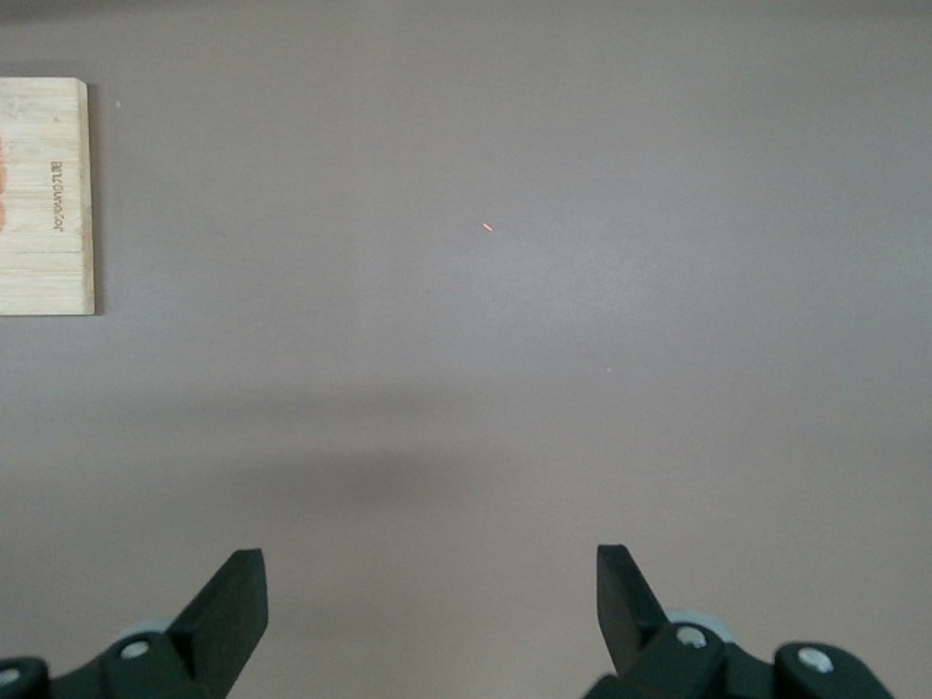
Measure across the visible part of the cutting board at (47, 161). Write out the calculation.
True size ~ 23.5 cm
Edges: (47, 79), (47, 313)
Size in pixels = 313 - 79 = 234 px
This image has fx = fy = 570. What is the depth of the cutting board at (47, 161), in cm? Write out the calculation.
Depth = focal length * true size / size in pixels = 570 * 23.5 / 234 = 57.2 cm
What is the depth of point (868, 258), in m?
0.579
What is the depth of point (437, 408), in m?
0.590
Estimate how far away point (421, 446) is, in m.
0.592
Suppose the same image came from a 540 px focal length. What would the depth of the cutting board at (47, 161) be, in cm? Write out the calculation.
Depth = focal length * true size / size in pixels = 540 * 23.5 / 234 = 54.2 cm
